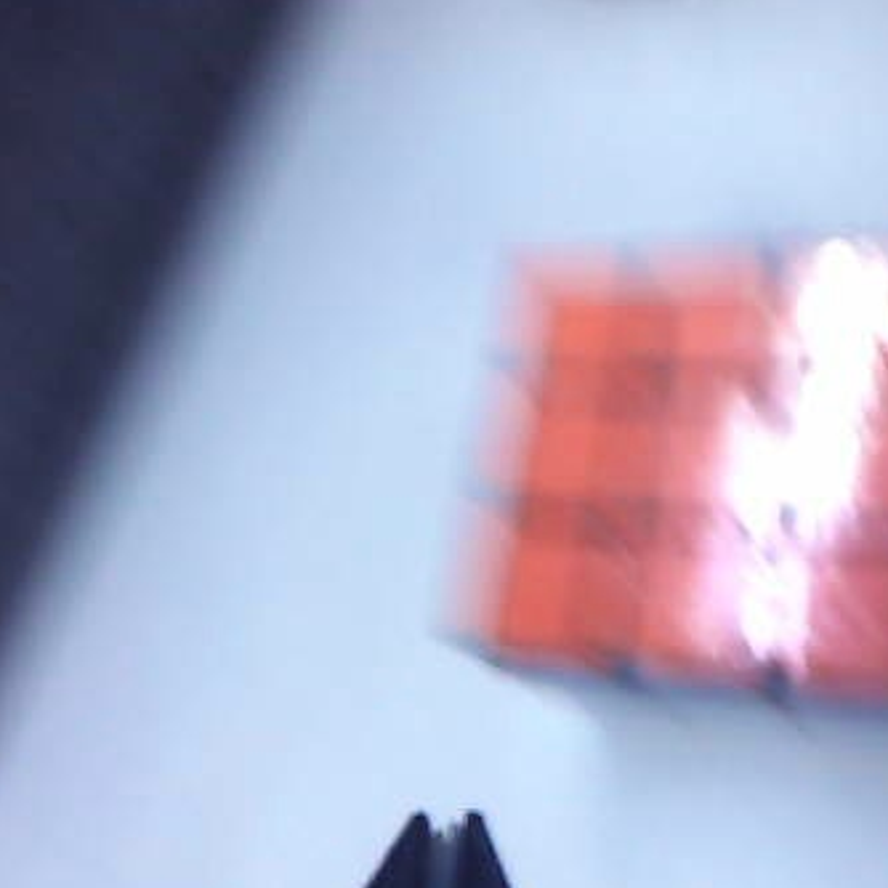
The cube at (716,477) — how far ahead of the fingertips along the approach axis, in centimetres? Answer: 6.1 cm
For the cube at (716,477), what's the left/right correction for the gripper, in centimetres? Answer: 2.8 cm to the right
